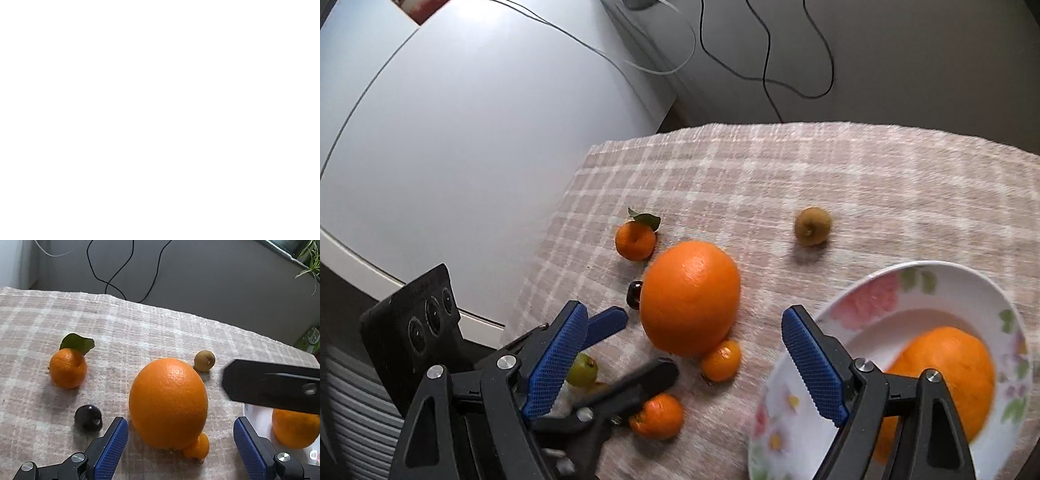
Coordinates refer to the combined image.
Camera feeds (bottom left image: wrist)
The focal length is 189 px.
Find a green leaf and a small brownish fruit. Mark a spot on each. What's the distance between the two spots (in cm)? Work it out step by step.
Green leaf: at (78, 343), depth ~ 15.5 cm
Small brownish fruit: at (205, 360), depth ~ 22.8 cm
Difference in the image plane ~ 12.4 cm
Depth difference = 22.8 - 15.5 = 7.3 cm
Distance = sqrt(difference in the image plane**2 + depth difference**2) = sqrt(12.4**2 + 7.3**2) = 14.4 cm
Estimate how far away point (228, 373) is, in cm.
8.0
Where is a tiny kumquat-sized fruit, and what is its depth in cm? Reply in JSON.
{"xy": [198, 447], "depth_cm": 15.3}
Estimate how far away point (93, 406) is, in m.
0.142
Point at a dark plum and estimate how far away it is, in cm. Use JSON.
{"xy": [88, 418], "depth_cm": 13.5}
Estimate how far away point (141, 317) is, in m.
0.263
